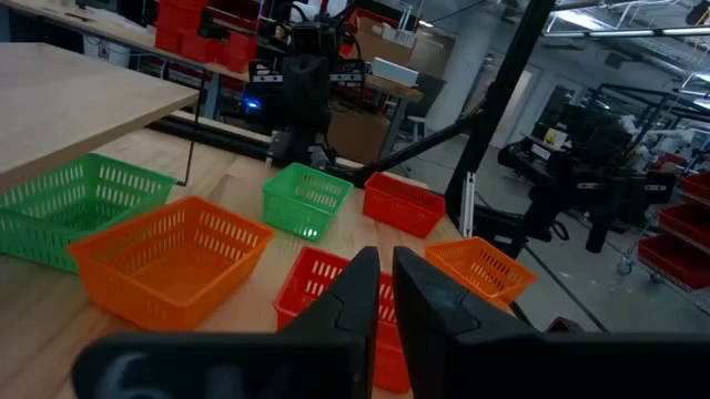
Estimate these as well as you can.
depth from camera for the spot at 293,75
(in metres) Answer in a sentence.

From the viewpoint of this photo, the spot at 293,75 is 0.54m away.

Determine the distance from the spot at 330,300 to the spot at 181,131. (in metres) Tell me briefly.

Straight-line distance, the spot at 330,300 to the spot at 181,131: 0.76m.

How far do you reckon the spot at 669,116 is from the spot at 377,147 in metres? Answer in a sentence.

Taking depth into account, the spot at 669,116 and the spot at 377,147 are 2.81m apart.

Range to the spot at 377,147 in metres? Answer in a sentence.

Seen from the camera, the spot at 377,147 lies at a depth of 2.56m.

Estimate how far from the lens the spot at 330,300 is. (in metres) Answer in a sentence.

Measured from the camera, the spot at 330,300 is 0.07m away.

